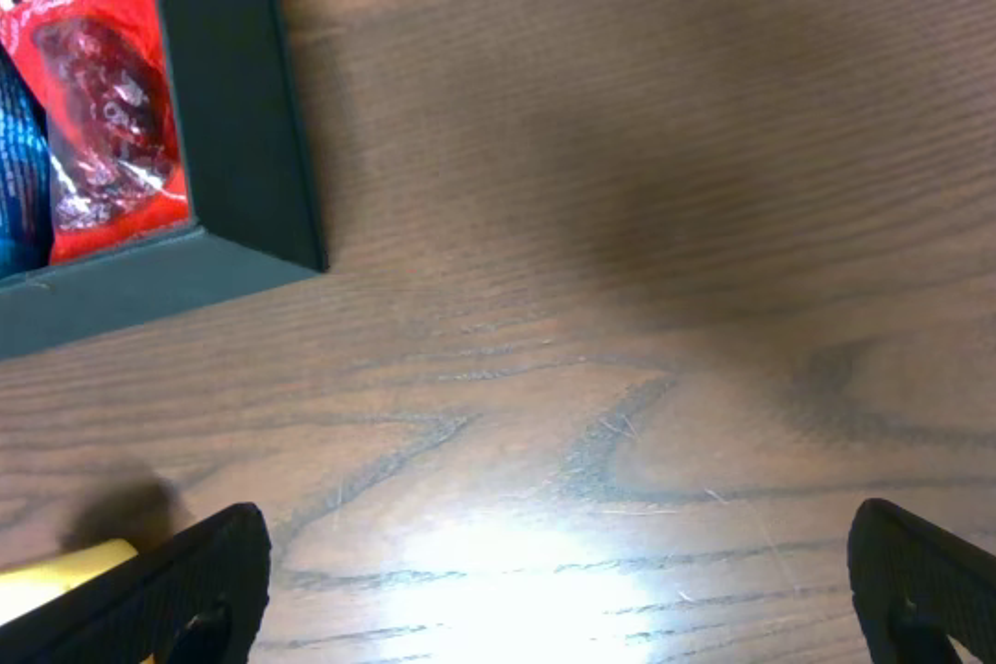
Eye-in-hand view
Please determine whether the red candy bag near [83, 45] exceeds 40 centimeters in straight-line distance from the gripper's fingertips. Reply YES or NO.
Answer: NO
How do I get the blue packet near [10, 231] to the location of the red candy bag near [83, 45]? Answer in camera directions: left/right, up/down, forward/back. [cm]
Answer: Right 4.4 centimeters, up 6.9 centimeters, back 1.7 centimeters
